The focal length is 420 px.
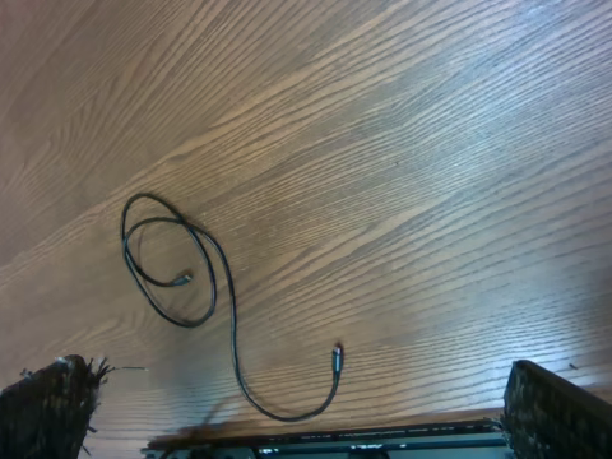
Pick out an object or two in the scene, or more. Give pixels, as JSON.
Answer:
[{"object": "black bar", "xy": [386, 446]}]

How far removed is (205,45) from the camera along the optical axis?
17.16 inches

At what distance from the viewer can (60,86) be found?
570 mm

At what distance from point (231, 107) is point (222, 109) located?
1.2 cm

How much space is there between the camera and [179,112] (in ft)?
1.56

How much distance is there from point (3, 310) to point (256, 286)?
2.104ft

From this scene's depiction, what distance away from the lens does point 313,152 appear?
402 mm

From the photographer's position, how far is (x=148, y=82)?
1.600 ft

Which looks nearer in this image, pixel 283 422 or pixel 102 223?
pixel 283 422

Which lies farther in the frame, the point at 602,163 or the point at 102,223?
the point at 102,223

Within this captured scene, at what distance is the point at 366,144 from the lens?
0.37 metres

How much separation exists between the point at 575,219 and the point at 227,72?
0.35 meters

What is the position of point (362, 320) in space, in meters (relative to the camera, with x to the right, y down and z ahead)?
(0.057, 0.092, 0.417)

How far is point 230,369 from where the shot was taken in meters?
0.53

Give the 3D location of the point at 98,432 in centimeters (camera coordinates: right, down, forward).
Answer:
(-36.8, 36.1, 73.1)

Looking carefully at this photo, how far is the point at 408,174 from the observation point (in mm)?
362

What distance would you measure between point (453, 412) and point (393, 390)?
0.06m

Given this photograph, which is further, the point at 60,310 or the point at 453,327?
the point at 60,310
